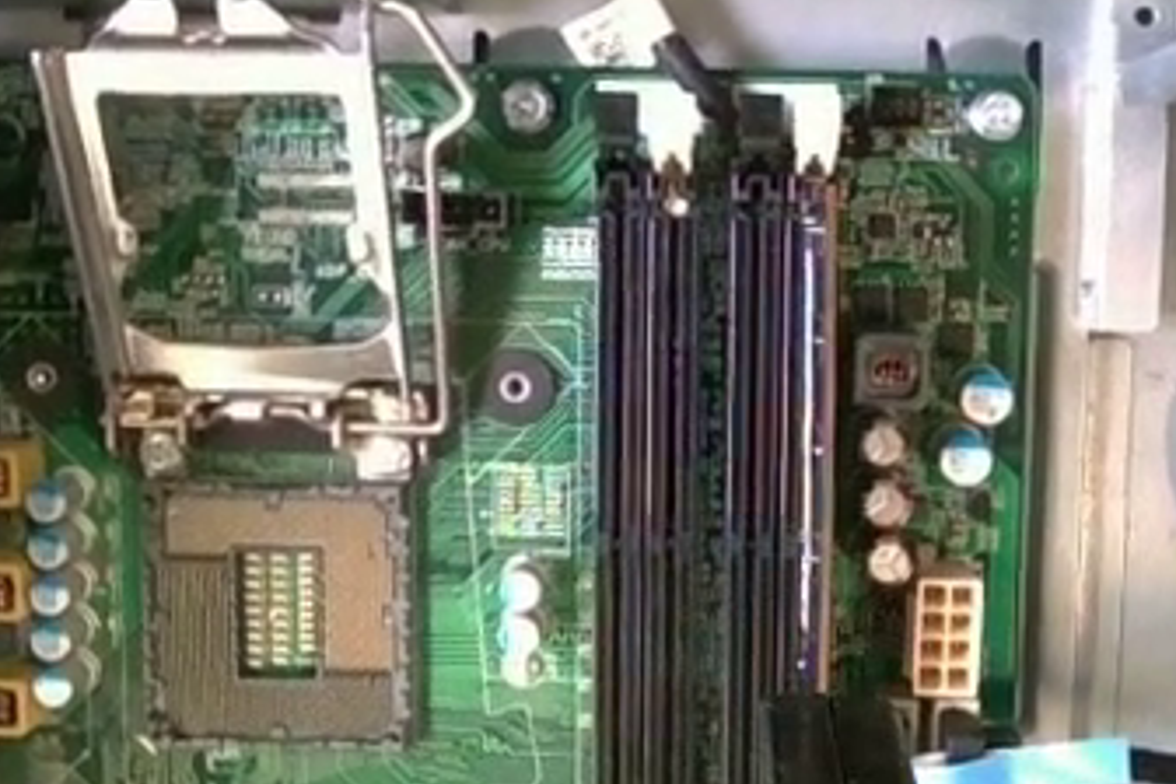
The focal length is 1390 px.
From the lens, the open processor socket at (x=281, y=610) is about 0.221 m away.
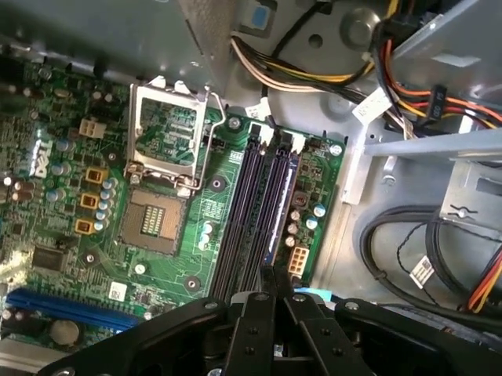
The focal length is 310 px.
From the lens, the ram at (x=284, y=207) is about 0.202 m away.
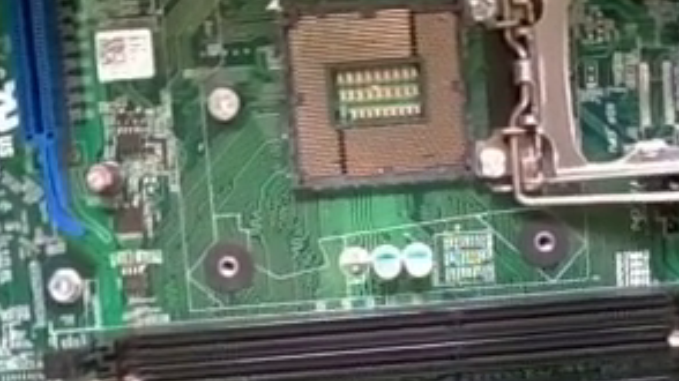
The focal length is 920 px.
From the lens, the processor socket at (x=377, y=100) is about 0.213 m away.
